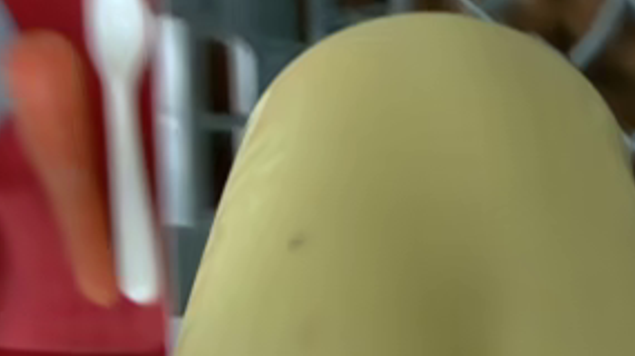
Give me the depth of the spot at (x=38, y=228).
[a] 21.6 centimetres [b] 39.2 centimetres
[b] 39.2 centimetres
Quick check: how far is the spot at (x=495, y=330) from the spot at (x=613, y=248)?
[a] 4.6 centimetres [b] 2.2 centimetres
[b] 2.2 centimetres
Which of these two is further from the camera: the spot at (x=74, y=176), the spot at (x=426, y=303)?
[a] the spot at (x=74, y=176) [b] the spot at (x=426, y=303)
[a] the spot at (x=74, y=176)
